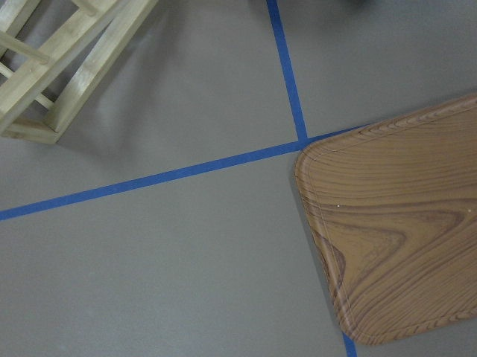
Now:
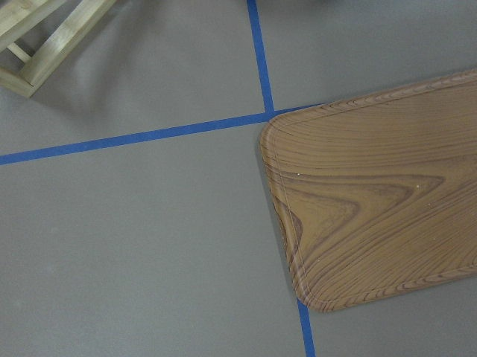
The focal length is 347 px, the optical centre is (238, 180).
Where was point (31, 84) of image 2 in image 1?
[56, 131]
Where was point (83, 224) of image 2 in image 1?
[120, 267]
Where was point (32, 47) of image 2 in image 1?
[55, 93]
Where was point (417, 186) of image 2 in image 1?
[469, 210]
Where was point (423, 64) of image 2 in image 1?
[470, 75]
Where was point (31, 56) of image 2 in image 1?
[54, 101]
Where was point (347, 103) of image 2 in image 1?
[388, 126]
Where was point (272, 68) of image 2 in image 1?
[303, 92]
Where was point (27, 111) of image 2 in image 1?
[54, 157]
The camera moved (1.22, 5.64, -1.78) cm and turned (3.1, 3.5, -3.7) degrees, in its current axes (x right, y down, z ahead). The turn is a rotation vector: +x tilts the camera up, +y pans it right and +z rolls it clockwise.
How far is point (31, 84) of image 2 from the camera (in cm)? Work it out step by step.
In image 1: (56, 131)
Lens distortion: small
With the camera's turn undone = (56, 131) rotated by (-3.1, -3.5, 3.7) degrees = (33, 136)
Parallax in y = 136 - 84 = 52 px
Pixels from centre = 136 - 180 = -44 px
Depth = (focal length * move down - pixels from centre * move ahead) / parallax = (347 * 5.64 - (-44) * (-1.78)) / 52 = (1957.08 - 78.32) / 52 = 1878.76 / 52 = 36.1 cm
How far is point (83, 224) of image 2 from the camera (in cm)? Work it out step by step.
In image 1: (120, 267)
Lens distortion: small
With the camera's turn undone = (120, 267) rotated by (-3.1, -3.5, 3.7) degrees = (88, 281)
Parallax in y = 281 - 224 = 57 px
Pixels from centre = 281 - 180 = 101 px
Depth = (focal length * move down - pixels from centre * move ahead) / parallax = (347 * 5.64 - 101 * (-1.78)) / 57 = (1957.08 - (-179.78)) / 57 = 2136.86 / 57 = 37.5 cm
